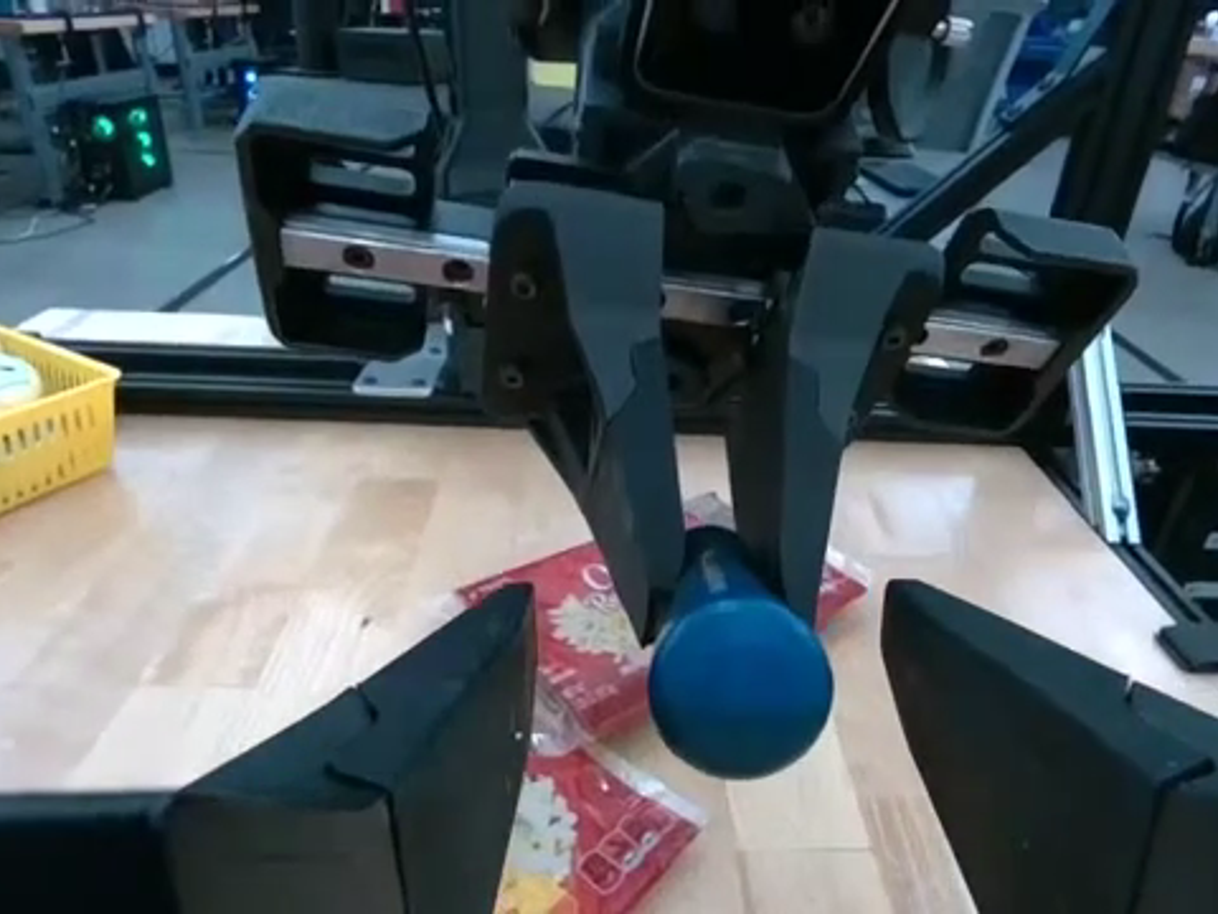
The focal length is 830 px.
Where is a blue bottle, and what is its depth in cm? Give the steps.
Pixel: (739, 676)
Endpoints: (715, 775), (768, 593)
Span in pixels = √((768 - 715)² + (775 - 593)²) = 190 px
True span ≈ 2.1 cm
Distance from the camera = focal length · true span / span in pixels = 830 · 2.1 / 190 = 9.2 cm
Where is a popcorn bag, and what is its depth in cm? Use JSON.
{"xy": [592, 658], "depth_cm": 32.9}
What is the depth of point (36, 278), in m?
3.187
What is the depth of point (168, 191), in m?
4.410
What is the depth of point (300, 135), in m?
0.142
